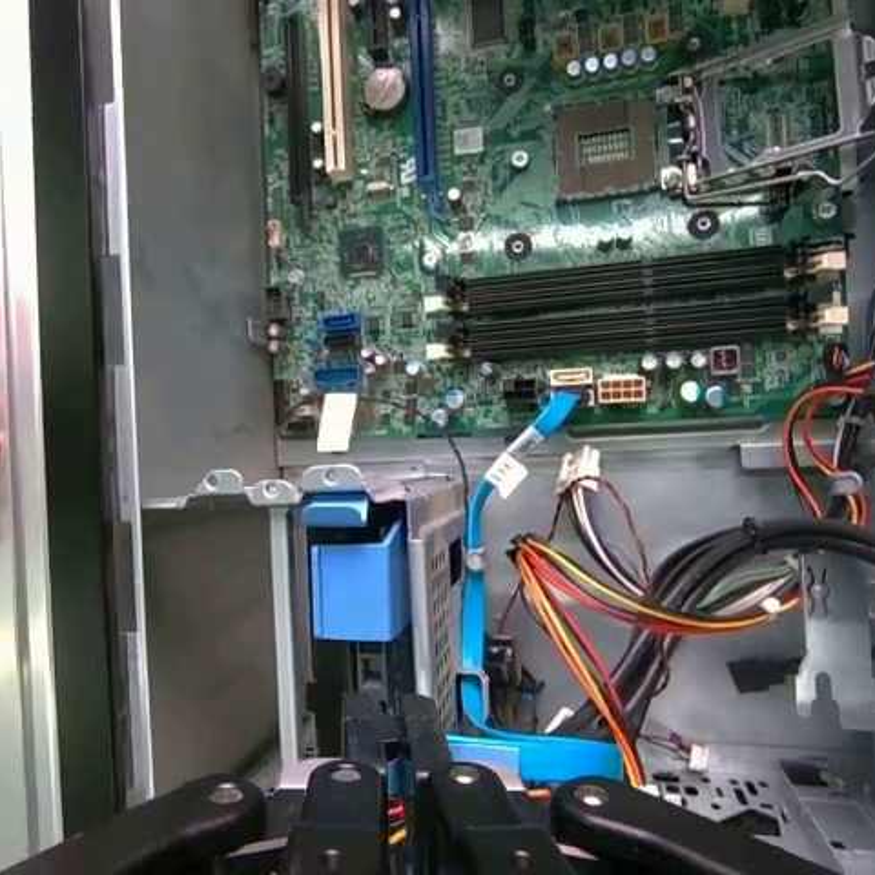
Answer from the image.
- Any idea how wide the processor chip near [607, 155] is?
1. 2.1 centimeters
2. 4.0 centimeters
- 2
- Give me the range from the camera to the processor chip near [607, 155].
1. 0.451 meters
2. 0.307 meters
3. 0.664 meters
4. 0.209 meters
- 2
